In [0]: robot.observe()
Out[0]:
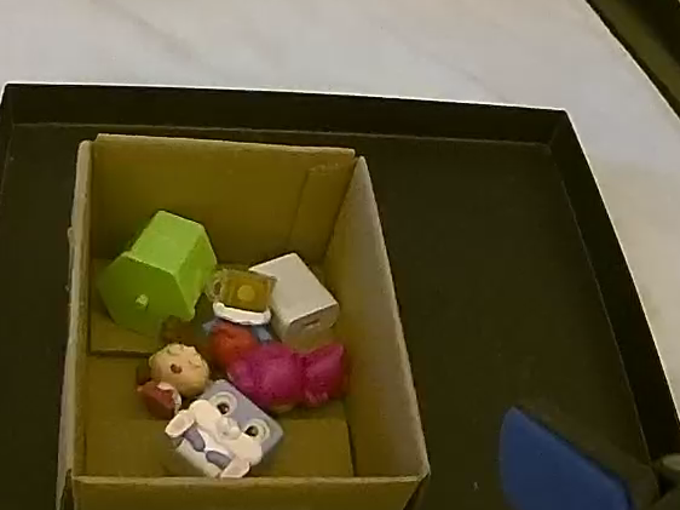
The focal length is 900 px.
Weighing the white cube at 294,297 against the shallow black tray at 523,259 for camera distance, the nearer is the white cube.
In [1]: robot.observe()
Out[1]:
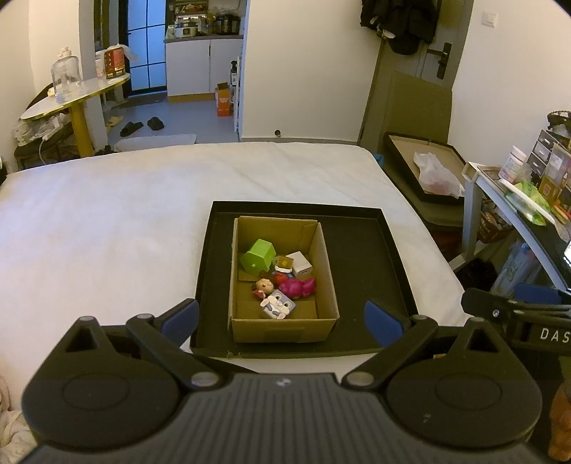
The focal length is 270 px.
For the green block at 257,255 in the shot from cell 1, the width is 0.07 m.
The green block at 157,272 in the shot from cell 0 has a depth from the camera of 0.47 m.
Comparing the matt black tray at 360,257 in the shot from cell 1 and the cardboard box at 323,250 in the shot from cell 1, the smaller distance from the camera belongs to the cardboard box.
